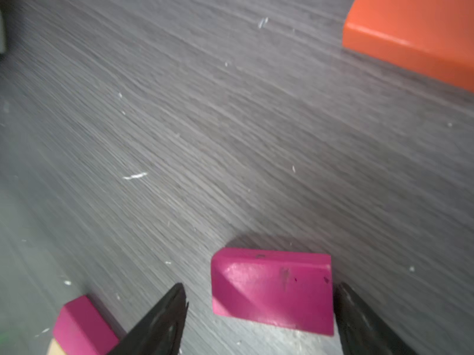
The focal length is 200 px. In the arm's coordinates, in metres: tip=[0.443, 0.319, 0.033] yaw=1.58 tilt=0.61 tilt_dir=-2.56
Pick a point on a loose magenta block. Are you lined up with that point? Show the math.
Loose magenta block: pixel (272, 288)
Where the gripper would land, going straight down: (265, 292)
Gap right in the picture ≈ 0.007 m
Gap up in the picture ≈ 0.007 m
Picture right, in the arm's axes = (cos(yaw), sin(yaw)) = (cos(1.58), sin(1.58)) = (-0.009, 1.000)
Picture up, in the arm's axes = (-sin(yaw), cos(yaw)) = (-1.000, -0.009)
Move = gap right * picture right + gap up * picture up = 0.007 * (-0.009, 1.000) + 0.007 * (-1.000, -0.009) = (-0.007, 0.007) m
Target = tip + move = (0.443, 0.319) + (-0.007, 0.007) = (0.436, 0.326) m
Distance to move = sqrt((-0.007)^2 + 0.007^2) = 0.010 m
Lined up (within 0.02 m)? 0.010 < 0.02, so yes
